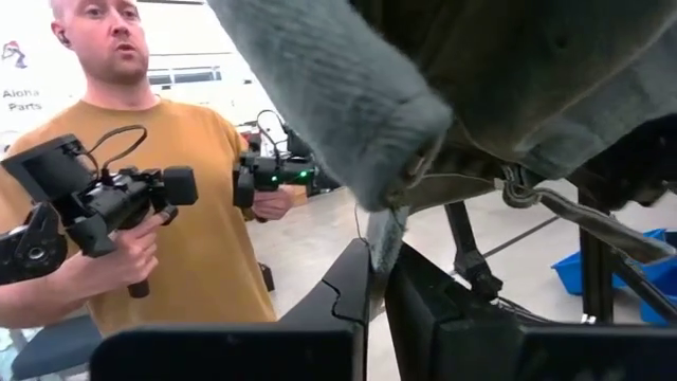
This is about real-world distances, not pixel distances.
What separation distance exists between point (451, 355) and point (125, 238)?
0.479 meters

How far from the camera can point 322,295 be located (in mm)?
67

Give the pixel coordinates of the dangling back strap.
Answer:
(518,191)

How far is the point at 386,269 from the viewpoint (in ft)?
0.286

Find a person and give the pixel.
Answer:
[201, 233]

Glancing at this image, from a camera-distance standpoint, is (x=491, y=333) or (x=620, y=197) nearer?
(x=491, y=333)

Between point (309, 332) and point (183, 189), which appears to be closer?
point (309, 332)

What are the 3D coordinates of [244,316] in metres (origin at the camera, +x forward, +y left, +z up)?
(0.716, 0.199, -0.261)

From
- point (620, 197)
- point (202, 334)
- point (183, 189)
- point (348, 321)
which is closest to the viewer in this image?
point (202, 334)

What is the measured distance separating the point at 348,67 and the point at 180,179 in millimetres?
482

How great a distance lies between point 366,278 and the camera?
3.02 inches

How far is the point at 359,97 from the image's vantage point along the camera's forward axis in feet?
0.198

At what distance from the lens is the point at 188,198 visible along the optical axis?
49.4 centimetres

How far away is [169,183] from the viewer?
48.3 cm

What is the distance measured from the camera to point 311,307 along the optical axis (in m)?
0.063

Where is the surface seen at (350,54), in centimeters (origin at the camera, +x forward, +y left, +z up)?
(6.1, -0.2, 2.5)

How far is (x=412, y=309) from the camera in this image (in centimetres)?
7.2

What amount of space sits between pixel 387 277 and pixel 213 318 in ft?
2.232

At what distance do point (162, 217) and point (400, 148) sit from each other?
492mm
